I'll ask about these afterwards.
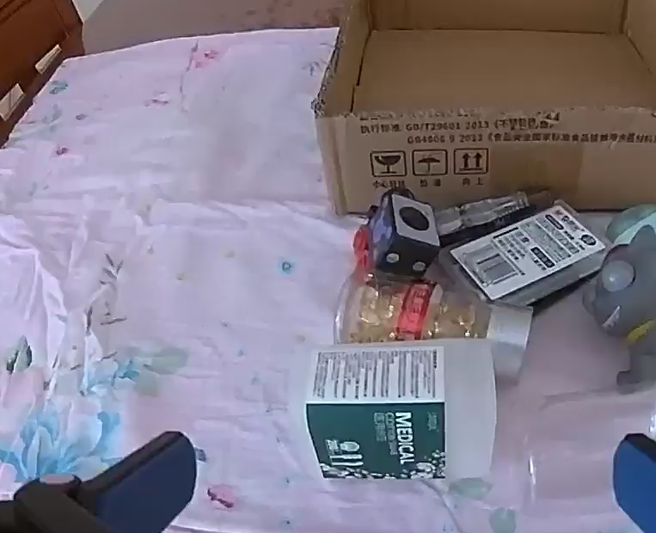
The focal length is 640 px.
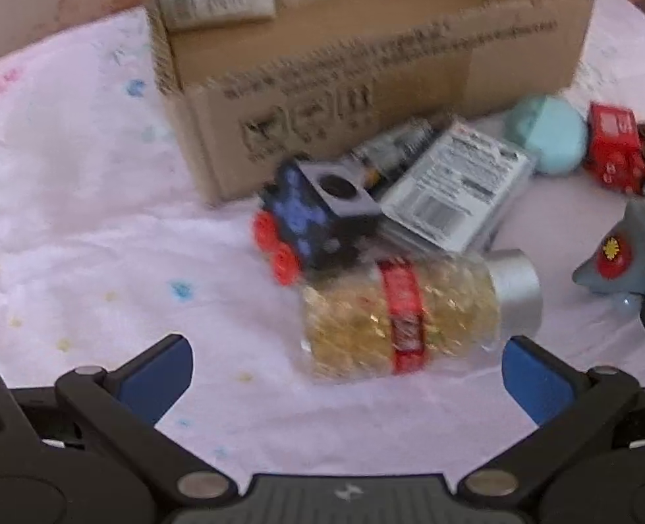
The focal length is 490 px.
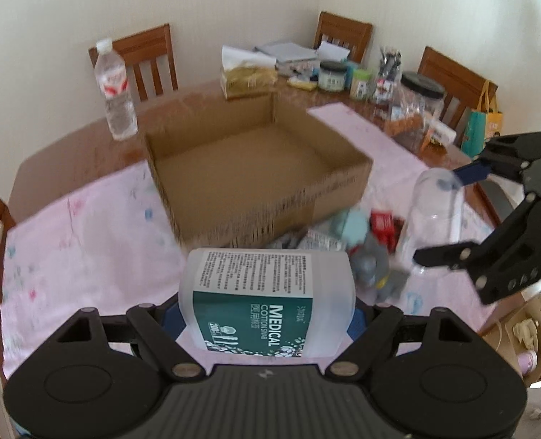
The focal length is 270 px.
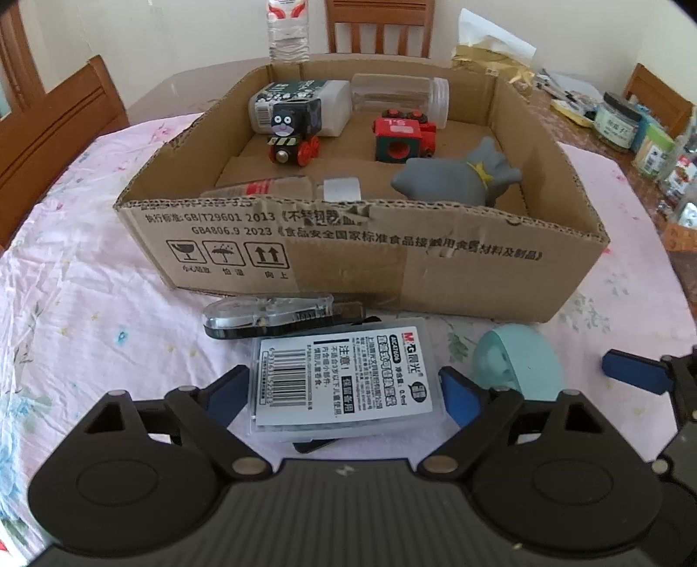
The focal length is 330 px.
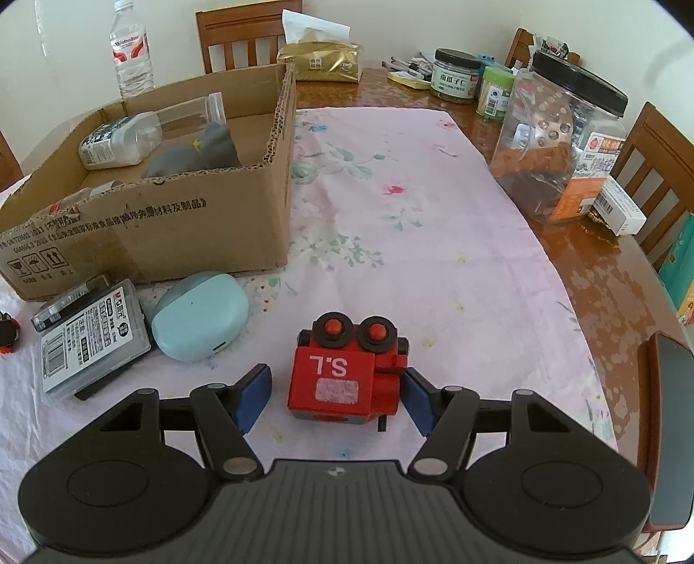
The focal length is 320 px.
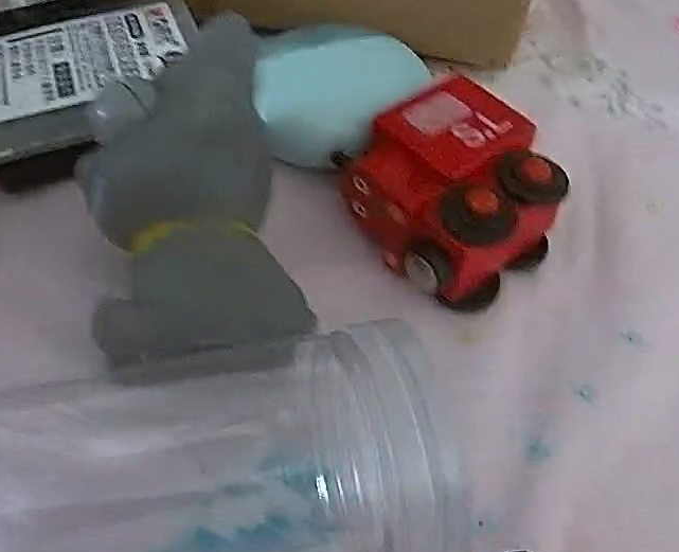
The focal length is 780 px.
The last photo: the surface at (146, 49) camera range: 8in
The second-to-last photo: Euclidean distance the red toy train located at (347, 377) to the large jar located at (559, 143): 10in
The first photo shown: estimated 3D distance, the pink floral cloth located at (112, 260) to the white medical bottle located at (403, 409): 9in
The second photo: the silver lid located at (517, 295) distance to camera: 7in
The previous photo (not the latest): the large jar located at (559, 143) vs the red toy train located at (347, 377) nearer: the red toy train
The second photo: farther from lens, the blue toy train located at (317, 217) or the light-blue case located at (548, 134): the light-blue case
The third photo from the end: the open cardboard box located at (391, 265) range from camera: 6in
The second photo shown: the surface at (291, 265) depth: 8in
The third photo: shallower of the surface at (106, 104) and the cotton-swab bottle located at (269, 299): the cotton-swab bottle located at (269, 299)
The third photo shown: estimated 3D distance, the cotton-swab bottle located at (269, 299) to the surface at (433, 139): 22in
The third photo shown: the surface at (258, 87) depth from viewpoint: 23in
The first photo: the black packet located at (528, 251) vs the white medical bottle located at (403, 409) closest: the white medical bottle
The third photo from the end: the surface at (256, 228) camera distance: 5in
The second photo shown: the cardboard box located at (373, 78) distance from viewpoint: 9in
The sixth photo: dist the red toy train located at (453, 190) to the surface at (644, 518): 4in
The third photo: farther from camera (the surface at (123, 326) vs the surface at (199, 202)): the surface at (199, 202)
